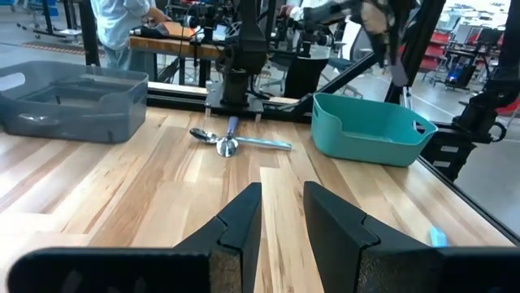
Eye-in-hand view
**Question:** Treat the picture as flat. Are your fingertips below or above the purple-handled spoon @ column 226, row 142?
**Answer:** below

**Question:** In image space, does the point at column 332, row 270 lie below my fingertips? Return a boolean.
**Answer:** true

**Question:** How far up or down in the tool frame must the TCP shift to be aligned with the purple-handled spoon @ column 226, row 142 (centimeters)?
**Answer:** 8.8 down

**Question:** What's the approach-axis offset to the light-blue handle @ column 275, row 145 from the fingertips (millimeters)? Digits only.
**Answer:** 347

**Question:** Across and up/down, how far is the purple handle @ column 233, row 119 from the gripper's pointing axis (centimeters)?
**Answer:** 6.9 left; 7.2 down

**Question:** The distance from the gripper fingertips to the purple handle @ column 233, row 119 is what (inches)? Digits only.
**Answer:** 17.4

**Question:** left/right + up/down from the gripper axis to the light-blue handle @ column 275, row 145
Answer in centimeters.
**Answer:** 1.2 right; 9.9 down

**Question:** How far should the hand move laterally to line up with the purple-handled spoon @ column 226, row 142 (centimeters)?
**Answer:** 7.2 left

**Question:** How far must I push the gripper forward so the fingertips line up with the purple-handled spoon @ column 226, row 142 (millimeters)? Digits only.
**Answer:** 327

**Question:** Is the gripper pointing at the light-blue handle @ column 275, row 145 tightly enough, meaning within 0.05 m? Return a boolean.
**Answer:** false

